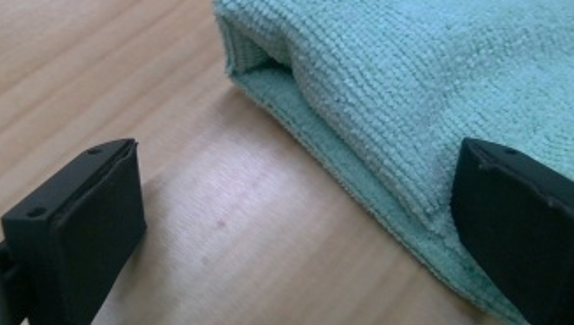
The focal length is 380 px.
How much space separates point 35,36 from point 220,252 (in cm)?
9.4

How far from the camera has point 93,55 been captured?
0.12 meters

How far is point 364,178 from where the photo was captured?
10.6 cm

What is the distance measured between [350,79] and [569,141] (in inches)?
2.30

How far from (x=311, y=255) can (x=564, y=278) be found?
0.05 metres

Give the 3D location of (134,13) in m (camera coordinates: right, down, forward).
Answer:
(-0.052, -0.051, 0.128)

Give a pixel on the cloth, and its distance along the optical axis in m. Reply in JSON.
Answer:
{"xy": [443, 67], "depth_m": 0.095}

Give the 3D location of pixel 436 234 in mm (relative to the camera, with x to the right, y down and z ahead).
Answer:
(36, 17, 93)

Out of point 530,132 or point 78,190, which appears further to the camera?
point 530,132

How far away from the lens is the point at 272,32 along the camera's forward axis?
0.09m

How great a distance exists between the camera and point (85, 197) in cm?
6.7

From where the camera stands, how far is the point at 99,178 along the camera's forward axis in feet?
0.24

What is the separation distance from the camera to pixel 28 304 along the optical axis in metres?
0.06

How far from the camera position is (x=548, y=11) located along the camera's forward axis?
11.3 cm

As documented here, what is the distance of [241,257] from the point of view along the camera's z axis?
0.10 m

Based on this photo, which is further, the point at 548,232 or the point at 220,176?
the point at 220,176

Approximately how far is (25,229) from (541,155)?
111 millimetres

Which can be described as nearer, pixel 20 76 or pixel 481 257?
pixel 481 257
